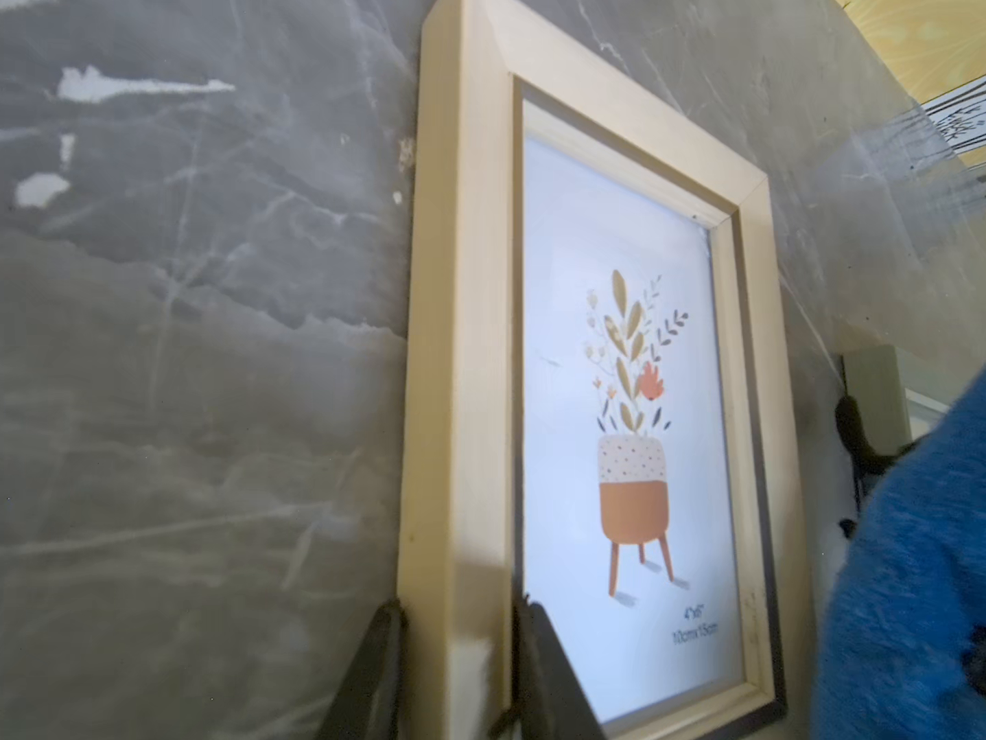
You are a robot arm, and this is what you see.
How much more must the gripper move forward for its fingers to be level with the bright-blue plush cloth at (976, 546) (millimetres)?
=> About 26 mm.
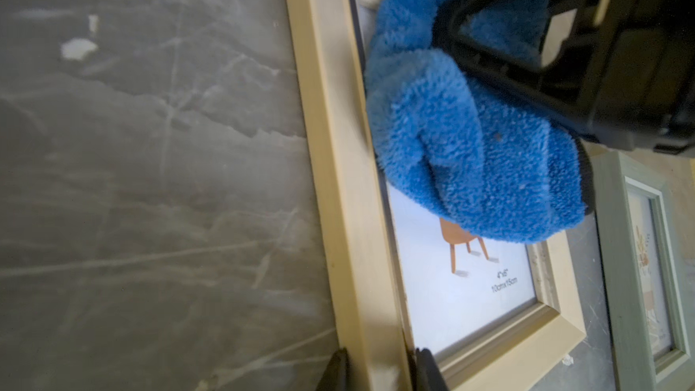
How much more must the gripper move forward for its fingers to be level with the blue microfibre cloth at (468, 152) (millimetres)?
=> About 32 mm.
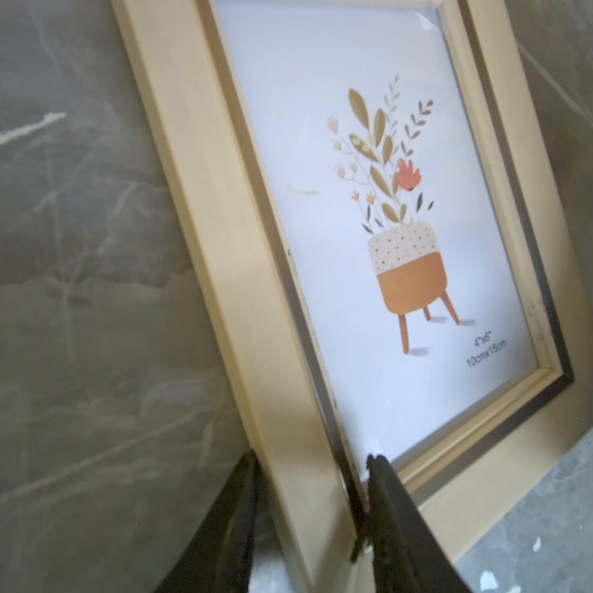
How much more must the gripper move forward for its fingers to be level with the flower-print card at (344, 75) (millimetres)?
=> About 73 mm.
